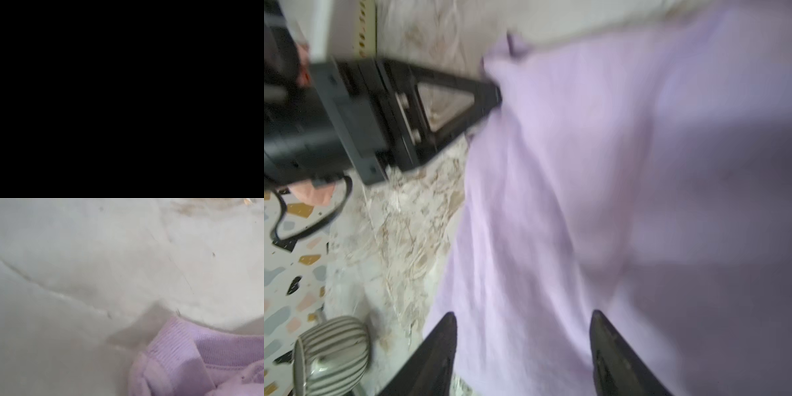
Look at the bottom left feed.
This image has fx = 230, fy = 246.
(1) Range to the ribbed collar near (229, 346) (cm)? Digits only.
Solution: 10.5
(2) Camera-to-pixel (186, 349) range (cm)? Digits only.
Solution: 10.0
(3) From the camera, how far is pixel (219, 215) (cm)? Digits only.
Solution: 11.9
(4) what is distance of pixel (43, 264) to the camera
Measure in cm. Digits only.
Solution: 10.0
